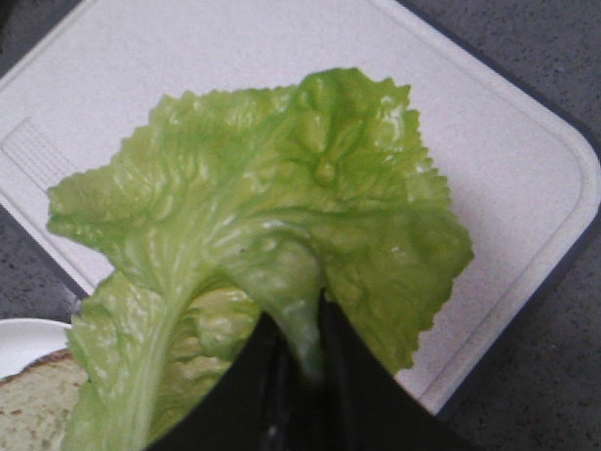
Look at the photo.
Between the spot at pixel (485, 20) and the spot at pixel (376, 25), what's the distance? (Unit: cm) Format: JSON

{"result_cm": 6.4}

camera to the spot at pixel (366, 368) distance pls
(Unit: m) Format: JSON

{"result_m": 0.085}

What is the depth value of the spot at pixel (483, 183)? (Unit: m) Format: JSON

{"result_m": 0.252}

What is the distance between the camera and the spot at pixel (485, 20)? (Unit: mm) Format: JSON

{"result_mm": 279}

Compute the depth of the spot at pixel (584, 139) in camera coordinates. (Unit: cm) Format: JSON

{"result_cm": 25.5}

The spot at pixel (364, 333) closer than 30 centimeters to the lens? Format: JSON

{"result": true}

